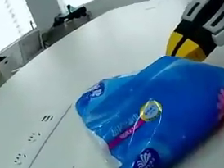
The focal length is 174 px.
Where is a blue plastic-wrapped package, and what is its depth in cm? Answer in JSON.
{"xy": [157, 115], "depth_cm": 13.5}
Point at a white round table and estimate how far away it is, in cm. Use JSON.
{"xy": [38, 103], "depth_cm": 33.7}
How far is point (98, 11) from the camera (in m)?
2.110
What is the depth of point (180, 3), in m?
0.806
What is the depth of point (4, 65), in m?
2.234
